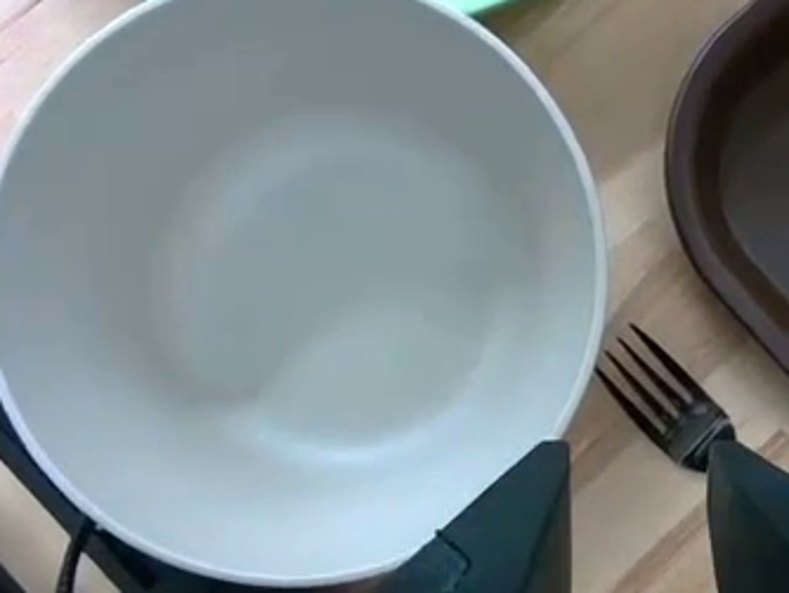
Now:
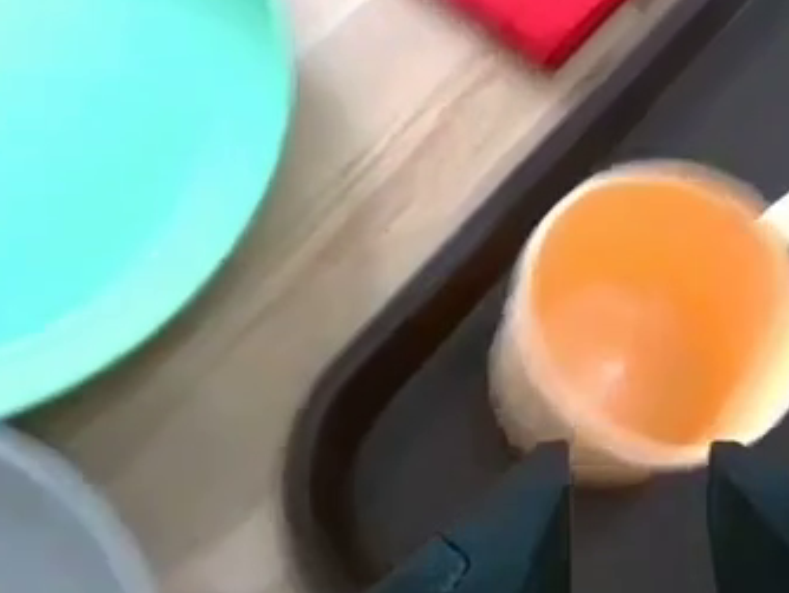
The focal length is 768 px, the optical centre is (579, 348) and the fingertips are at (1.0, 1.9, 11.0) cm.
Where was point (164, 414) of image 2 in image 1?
[570, 42]
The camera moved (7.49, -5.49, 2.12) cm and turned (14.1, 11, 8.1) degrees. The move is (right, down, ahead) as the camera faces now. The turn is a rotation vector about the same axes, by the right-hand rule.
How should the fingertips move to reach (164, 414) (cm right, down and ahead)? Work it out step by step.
Same point in image 1: (570, 42)
Lens distortion: small
Without the rotation = (570, 42) rotated by (-14.1, -11, -8.1) degrees = (397, 255)
Disparity in x = 397 - 164 = 233 px
Pixels from centre = 397 - 579 = -182 px
Depth = (focal length * move right - pixels from centre * move ahead) / disparity = (768 * 7.49 - (-182) * 2.12) / 233 = (5752.32 - (-385.84)) / 233 = 6138.16 / 233 = 26.3 cm
Right of the camera = (x - centre x) * depth / focal length = (164 - 579) * 26.3 / 768 = -14.2 cm
Down from the camera = (y - centre y) * depth / focal length = (414 - 348) * 26.3 / 768 = 2.3 cm
Offset = (right, down, depth) - fingertips = (-14.2, 2.3, 26.3) - (1.0, 1.9, 11.0) = (-15.2, 0.4, 15.3) cm
Between the fingers? no
